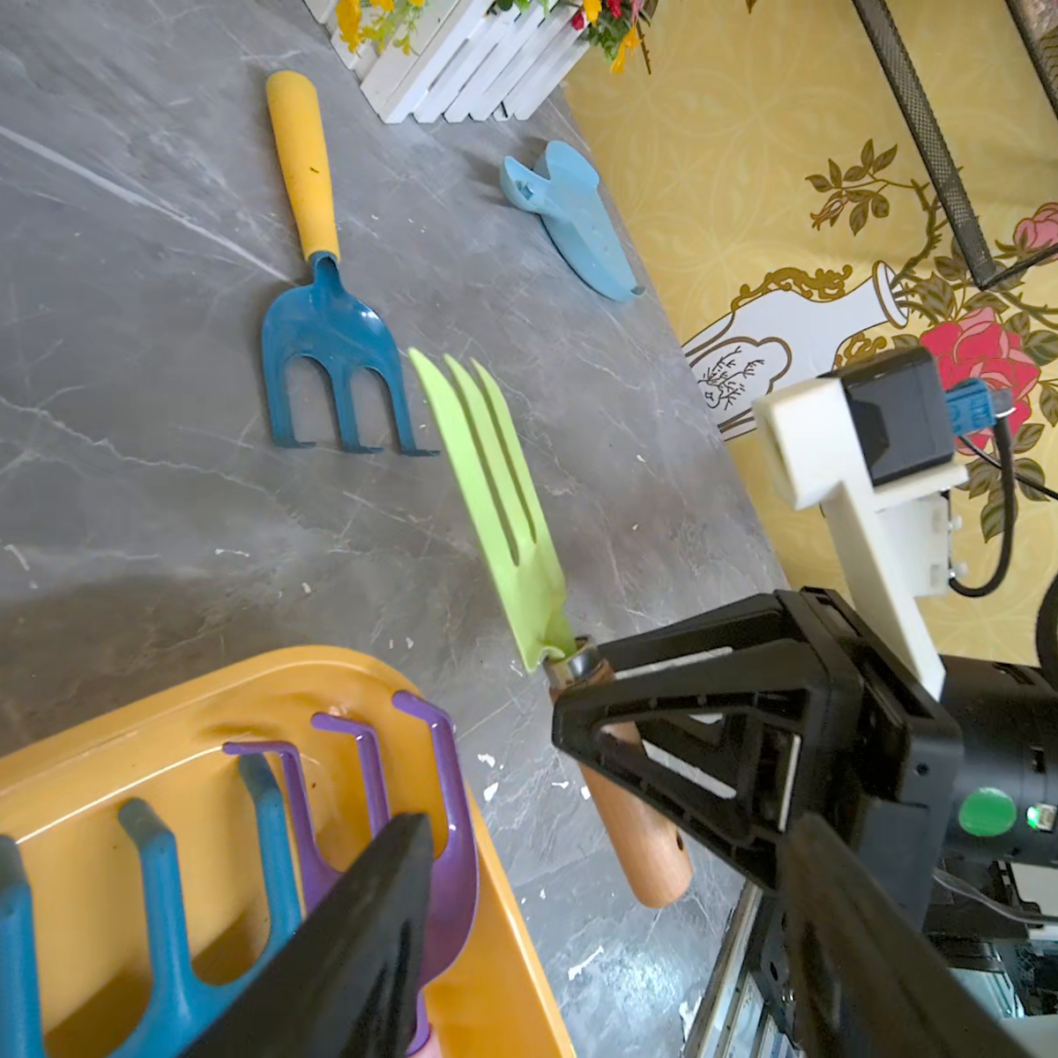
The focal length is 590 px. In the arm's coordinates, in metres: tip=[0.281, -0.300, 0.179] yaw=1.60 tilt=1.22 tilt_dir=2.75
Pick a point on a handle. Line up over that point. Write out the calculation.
Handle: pixel (294, 108)
Going straight down, the gripper lands at: (204, 880)
Offset right in the image: about -0.068 m (as if seen from straight overhead; perspective puts the point's pixel right of the landing spot)
Offset up in the image: about 0.332 m
Image right, in the arm's axes = (cos(yaw), sin(yaw)) = (cos(1.60), sin(1.60)) = (-0.029, 1.000)
Image up, in the arm's axes = (-sin(yaw), cos(yaw)) = (-1.000, -0.029)
Move = offset right * image right + offset up * image up = -0.068 * (-0.029, 1.000) + 0.332 * (-1.000, -0.029) = (-0.330, -0.078) m
New position = tip + move = (0.281, -0.300) + (-0.330, -0.078) = (-0.049, -0.378) m
Distance to move = sqrt((-0.330)^2 + (-0.078)^2) = 0.339 m
Already lined up (within 0.02 m)? 0.339 >= 0.02, so no
